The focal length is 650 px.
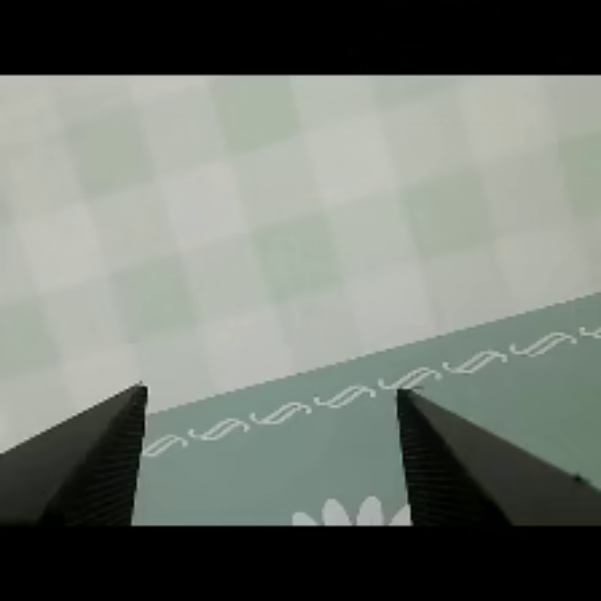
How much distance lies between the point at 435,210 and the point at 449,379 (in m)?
0.088

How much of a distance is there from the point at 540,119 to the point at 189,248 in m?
0.185

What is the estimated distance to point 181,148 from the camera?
0.327 metres

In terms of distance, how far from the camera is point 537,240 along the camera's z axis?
1.058 ft

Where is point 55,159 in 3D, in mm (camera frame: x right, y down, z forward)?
(-116, -78, 332)

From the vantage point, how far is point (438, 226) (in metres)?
0.325

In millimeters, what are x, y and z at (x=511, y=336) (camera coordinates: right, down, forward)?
(118, 13, 330)

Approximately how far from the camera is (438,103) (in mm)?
316

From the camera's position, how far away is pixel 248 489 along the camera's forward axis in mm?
350

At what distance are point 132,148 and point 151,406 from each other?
13.5cm

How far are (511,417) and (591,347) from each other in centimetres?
5.4

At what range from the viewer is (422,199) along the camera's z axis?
32.3 cm

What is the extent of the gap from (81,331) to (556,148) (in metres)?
0.259

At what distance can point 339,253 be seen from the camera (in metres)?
0.330

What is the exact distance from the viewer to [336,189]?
325mm

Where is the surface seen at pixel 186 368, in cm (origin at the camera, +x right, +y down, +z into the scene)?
(-5.0, 3.1, 34.3)

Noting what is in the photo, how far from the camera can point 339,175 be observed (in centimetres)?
32.4

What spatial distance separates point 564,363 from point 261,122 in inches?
7.77
